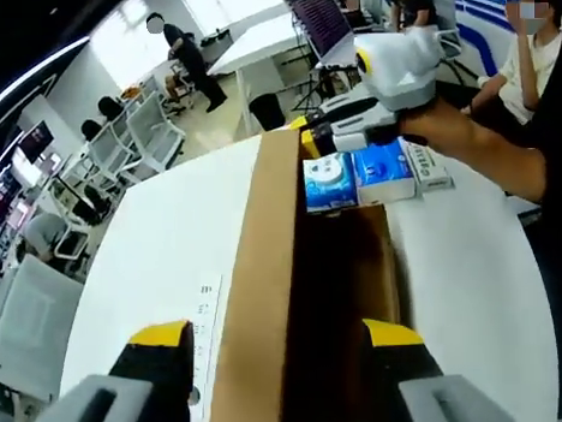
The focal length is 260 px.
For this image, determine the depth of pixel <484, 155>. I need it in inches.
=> 7.8
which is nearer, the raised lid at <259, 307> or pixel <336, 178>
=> raised lid at <259, 307>
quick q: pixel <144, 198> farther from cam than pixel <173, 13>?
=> no
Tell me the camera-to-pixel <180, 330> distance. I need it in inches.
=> 3.7
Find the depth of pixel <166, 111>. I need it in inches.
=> 153.2
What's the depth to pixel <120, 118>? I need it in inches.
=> 99.7
